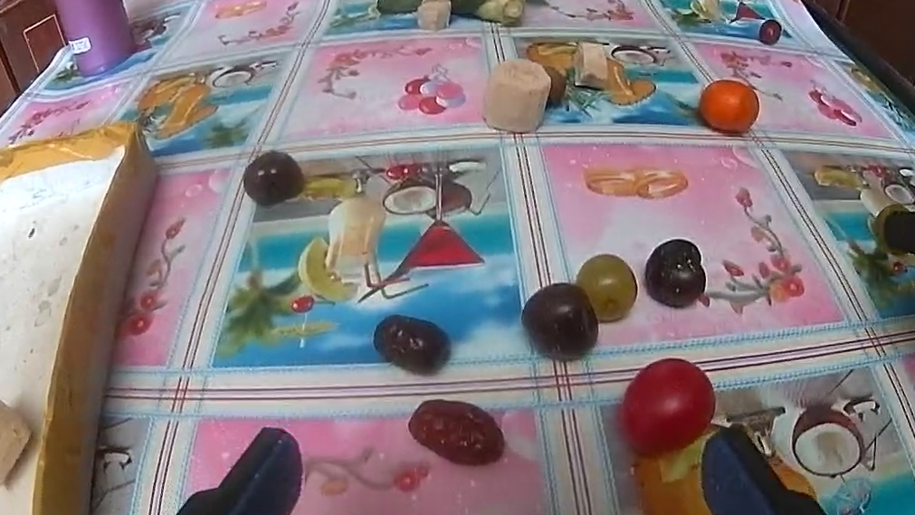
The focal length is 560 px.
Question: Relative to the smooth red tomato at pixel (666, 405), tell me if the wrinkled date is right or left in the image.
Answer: Left

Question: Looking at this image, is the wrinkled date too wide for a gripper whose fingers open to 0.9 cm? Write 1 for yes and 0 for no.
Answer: 1

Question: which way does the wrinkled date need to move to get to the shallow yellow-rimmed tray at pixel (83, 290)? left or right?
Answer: Left

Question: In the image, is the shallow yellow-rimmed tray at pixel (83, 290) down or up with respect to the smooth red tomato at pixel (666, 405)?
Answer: Up

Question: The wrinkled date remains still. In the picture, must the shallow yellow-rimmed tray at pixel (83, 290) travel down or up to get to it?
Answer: Down

